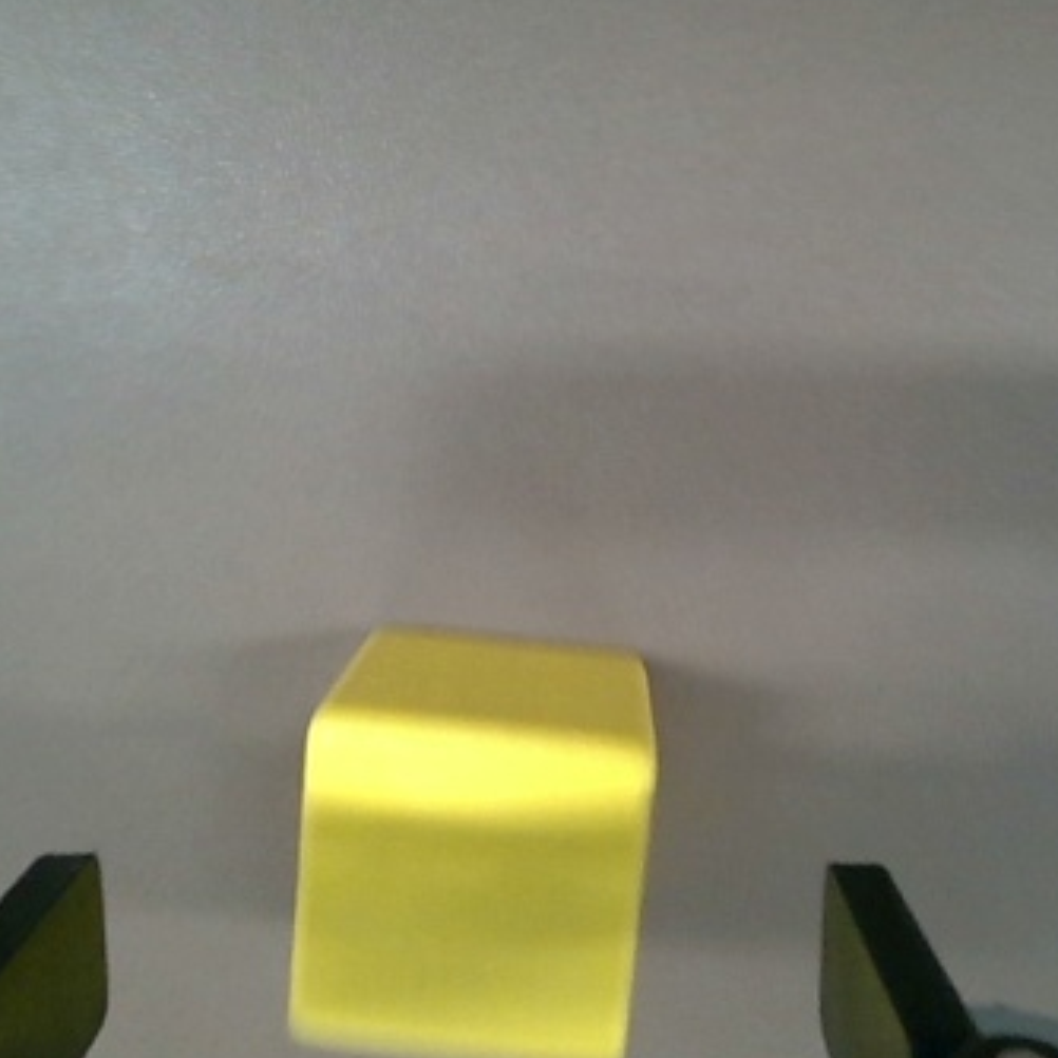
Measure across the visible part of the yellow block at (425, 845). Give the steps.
Actual span ≈ 4.8 cm
Endpoints: (302, 832), (645, 869)
Apparent span = √((645 - 302)² + (869 - 832)²) = 345 px
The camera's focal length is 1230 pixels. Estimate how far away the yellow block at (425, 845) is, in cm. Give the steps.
Distance from the camera = focal length · actual span / apparent span = 1230 · 4.8 / 345 = 17.1 cm
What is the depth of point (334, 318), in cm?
21.5
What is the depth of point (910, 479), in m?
0.21
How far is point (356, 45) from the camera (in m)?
0.21
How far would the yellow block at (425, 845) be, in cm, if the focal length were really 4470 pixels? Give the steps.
Distance from the camera = focal length · actual span / apparent span = 4470 · 4.8 / 345 = 62.2 cm
